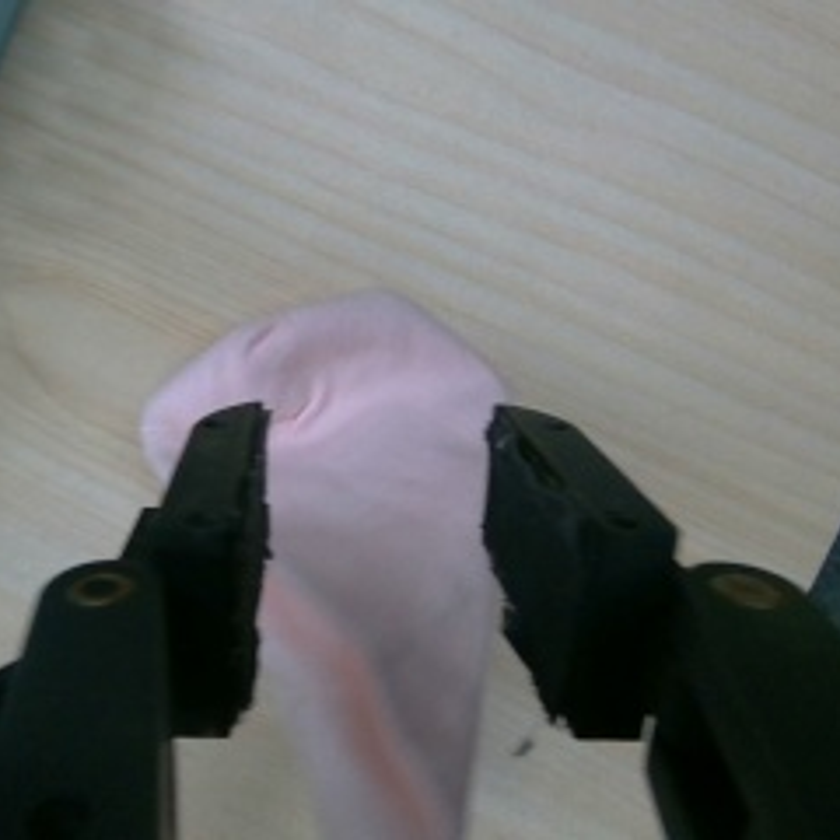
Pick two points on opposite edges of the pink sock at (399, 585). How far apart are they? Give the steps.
Physical span ~ 11.7 cm
Opposite edges: (277, 319), (475, 748)
Apparent span = sqrt((475 - 277)**2 + (748 - 319)**2) = 472 px
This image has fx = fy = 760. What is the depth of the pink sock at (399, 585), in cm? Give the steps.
Depth = focal length * physical span / apparent span = 760 * 11.7 / 472 = 18.8 cm
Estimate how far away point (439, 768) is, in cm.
18.7
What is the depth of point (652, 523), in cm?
7.5
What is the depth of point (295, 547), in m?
0.188
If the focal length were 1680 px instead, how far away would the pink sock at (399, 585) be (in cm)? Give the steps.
Depth = focal length * physical span / apparent span = 1680 * 11.7 / 472 = 41.6 cm
